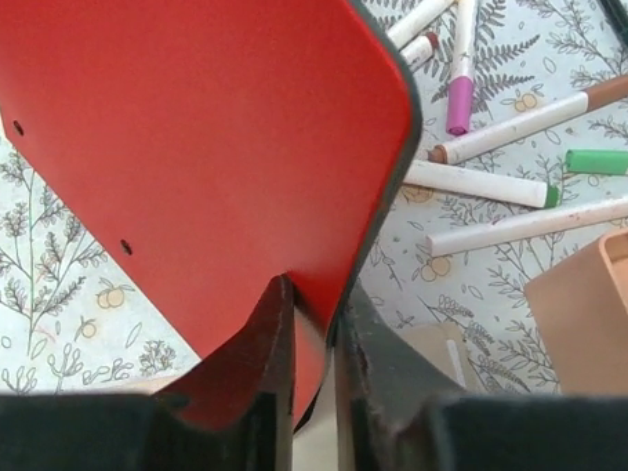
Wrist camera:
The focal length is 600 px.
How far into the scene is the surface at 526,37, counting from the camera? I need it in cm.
Approx. 34.3 centimeters
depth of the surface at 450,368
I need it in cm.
Approx. 29.2 centimeters
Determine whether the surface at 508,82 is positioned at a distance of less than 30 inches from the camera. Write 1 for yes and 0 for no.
1
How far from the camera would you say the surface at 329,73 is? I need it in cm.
Approx. 9.0 centimeters
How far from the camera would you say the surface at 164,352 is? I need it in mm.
Approx. 297 millimeters
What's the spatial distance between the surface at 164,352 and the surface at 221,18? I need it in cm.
Approx. 22.3 centimeters
